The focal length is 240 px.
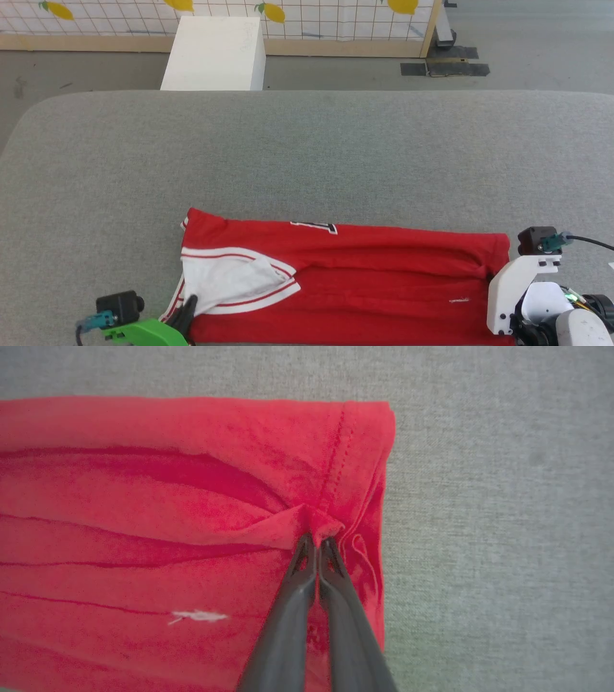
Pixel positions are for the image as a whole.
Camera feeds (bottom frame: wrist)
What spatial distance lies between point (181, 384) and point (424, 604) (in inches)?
5.95

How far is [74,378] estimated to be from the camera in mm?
119

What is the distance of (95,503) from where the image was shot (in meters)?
0.102

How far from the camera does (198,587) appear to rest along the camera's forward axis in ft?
0.328

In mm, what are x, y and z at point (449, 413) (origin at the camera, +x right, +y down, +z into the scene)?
(63, -46, 103)

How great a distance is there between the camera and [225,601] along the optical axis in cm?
10.0

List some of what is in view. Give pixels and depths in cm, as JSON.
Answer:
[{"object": "stitched hem", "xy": [342, 457], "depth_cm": 9.3}]

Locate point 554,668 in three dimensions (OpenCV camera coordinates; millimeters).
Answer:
(106, 65, 96)

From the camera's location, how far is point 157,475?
0.103 meters

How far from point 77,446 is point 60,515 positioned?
0.104 ft

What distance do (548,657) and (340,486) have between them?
0.116 m

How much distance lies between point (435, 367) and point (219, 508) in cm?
11.6

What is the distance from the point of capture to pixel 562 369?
10.3cm

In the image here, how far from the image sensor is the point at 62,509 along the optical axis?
10.2 cm

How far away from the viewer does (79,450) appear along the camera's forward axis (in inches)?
4.08
